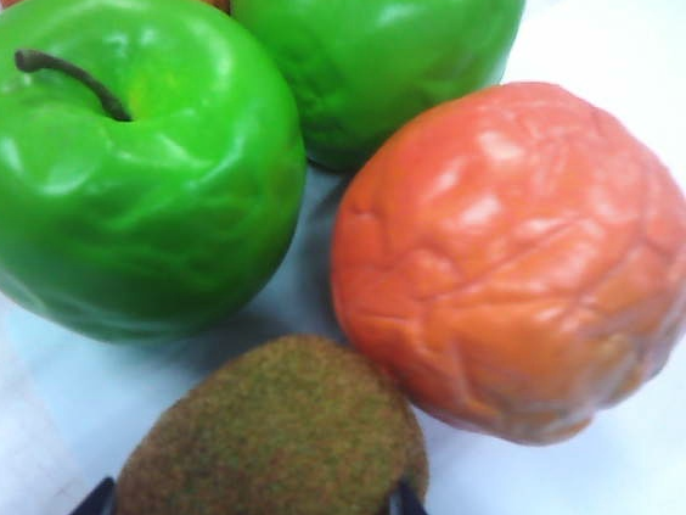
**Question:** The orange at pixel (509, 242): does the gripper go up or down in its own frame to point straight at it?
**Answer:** Up

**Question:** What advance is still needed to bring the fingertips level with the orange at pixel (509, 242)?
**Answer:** 21 mm

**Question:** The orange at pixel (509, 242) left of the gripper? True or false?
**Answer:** False

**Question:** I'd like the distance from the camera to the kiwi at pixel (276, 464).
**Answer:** 91 mm

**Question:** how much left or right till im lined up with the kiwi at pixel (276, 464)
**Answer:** Right by 4 mm

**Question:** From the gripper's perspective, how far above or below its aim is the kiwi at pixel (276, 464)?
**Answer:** Up by 7 mm

